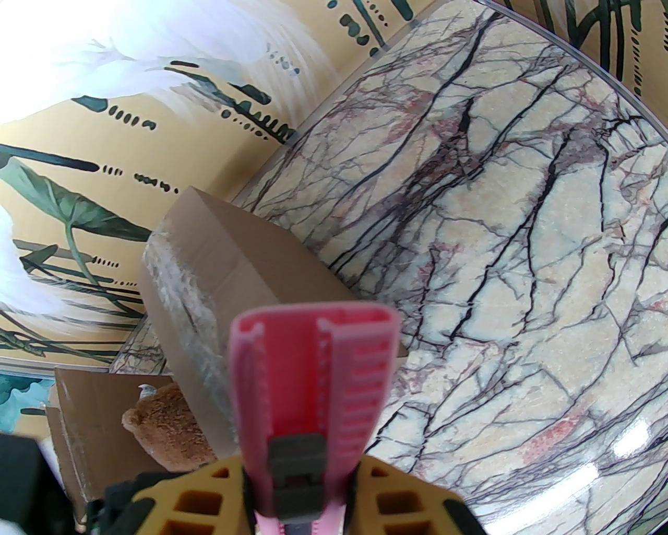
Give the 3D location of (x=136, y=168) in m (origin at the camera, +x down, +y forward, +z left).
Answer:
(-0.147, 0.450, 0.236)

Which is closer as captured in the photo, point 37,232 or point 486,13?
point 486,13

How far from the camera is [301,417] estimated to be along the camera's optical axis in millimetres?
67

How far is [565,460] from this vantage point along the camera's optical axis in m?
0.205

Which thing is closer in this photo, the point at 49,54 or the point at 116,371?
the point at 49,54

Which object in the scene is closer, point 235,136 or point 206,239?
point 206,239

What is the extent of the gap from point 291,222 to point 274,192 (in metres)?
0.063

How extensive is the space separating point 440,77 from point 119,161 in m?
0.441

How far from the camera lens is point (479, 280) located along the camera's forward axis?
0.302m

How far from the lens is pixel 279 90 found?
17.65 inches

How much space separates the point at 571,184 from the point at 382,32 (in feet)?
1.142

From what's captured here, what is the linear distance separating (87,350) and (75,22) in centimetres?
74.0

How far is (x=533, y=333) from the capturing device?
259 mm

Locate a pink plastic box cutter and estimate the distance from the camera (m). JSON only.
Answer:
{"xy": [312, 375], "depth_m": 0.064}

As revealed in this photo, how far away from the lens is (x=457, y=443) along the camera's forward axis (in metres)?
0.282

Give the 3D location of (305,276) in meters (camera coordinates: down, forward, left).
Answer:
(0.005, 0.326, -0.005)

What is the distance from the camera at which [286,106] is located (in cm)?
47.6

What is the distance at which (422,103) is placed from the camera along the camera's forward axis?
1.208ft
